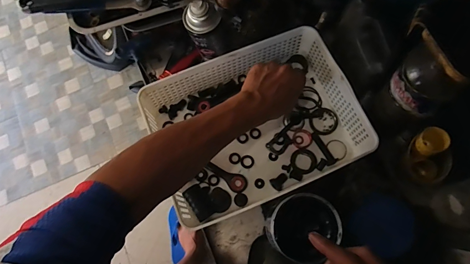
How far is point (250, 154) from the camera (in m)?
0.513
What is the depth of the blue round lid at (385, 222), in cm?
54.2
